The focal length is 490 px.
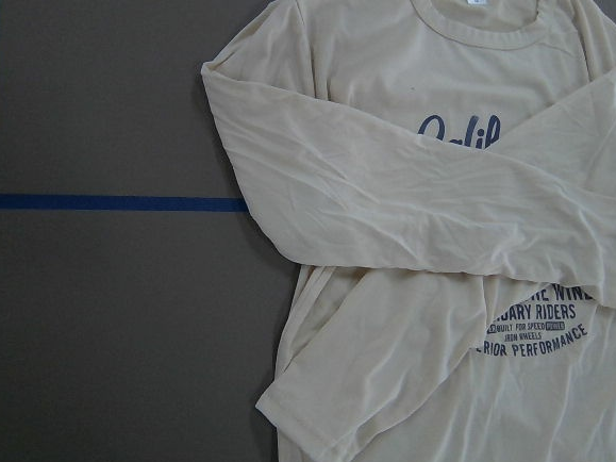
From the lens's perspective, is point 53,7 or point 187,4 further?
point 187,4

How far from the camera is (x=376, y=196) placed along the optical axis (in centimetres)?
39.6

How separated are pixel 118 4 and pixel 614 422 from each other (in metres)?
0.527

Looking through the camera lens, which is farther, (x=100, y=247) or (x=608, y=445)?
(x=608, y=445)

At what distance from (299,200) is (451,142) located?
6.03 inches

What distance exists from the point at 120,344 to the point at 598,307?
401 mm

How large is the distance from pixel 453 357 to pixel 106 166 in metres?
0.289

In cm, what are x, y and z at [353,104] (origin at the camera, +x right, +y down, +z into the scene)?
(3.8, -10.4, 40.7)

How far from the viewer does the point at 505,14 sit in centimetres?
47.0

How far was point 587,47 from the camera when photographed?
0.491 m

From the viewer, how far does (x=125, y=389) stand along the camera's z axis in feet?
1.061

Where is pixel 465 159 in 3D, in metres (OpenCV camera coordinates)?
(0.136, -0.062, 0.425)

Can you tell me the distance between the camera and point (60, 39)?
1.137 feet

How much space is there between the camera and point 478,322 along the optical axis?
0.387 meters

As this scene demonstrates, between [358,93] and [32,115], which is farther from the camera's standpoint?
[358,93]

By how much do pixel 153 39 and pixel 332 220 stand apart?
189mm

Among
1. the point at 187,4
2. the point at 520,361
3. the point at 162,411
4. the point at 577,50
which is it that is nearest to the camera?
the point at 162,411

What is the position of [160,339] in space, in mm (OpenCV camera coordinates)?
(-99, 72, 334)

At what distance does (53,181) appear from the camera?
33.0 cm

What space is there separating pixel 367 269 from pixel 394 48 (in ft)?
0.642

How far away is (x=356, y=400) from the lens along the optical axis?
1.154 ft

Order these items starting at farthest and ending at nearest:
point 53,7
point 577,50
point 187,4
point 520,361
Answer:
1. point 577,50
2. point 520,361
3. point 187,4
4. point 53,7

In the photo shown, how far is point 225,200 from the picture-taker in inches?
14.29
